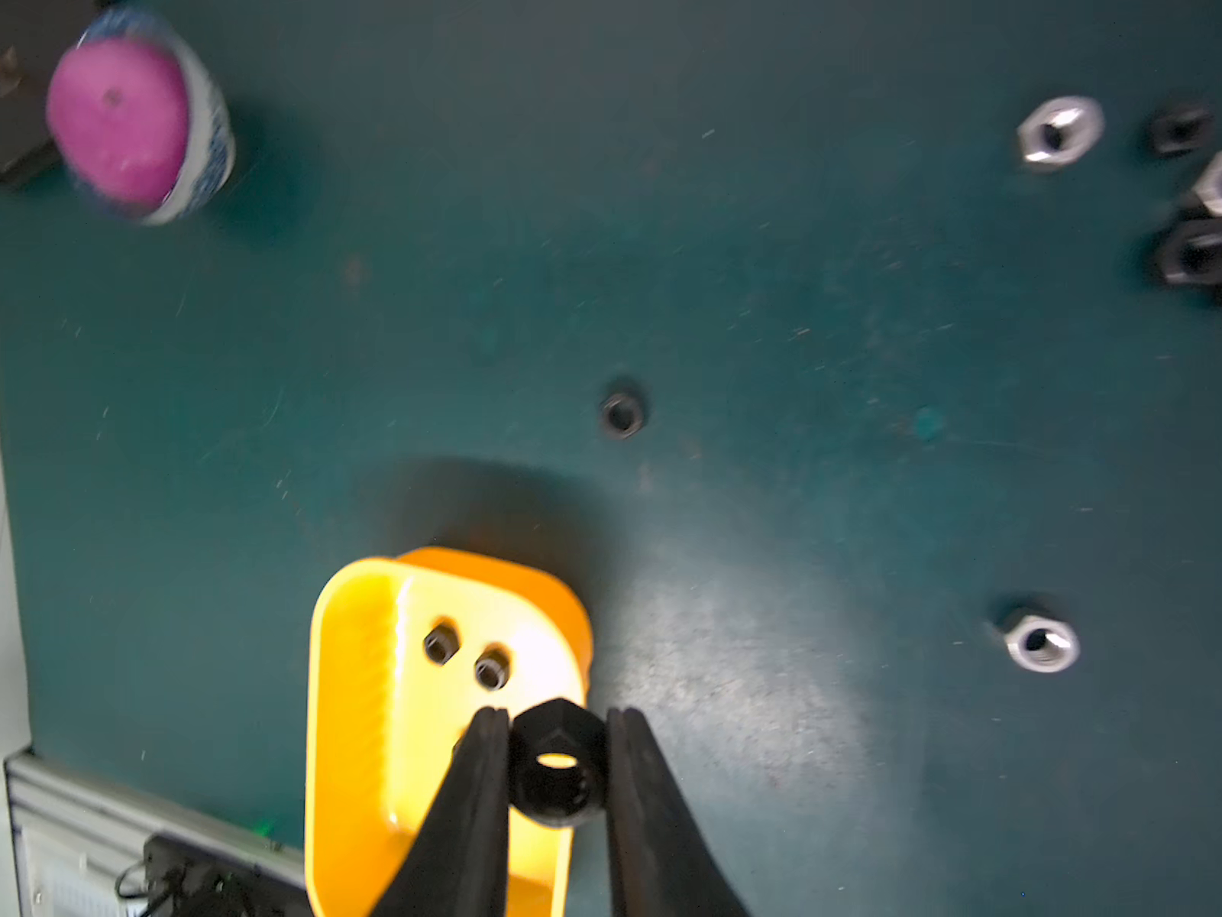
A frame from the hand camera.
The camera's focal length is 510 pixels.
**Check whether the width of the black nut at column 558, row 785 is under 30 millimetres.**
Yes.

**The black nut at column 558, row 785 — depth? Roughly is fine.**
8 centimetres.

